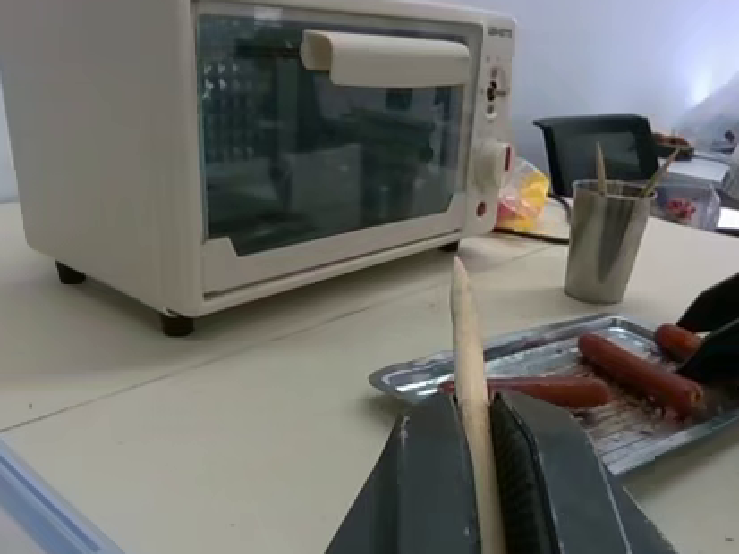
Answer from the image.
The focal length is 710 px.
Which lies at the greater depth: the sausage located at column 627, row 369 or the cup located at column 607, row 226? Answer in JSON.
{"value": "cup"}
The cup located at column 607, row 226 width? Give it in m. Answer in JSON.
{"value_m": 0.052}
length the cup located at column 607, row 226 please
Give it in m. Answer in JSON.
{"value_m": 0.101}
How far away from the viewer does the tray sit? Give it in m. Answer in JSON.
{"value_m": 0.349}
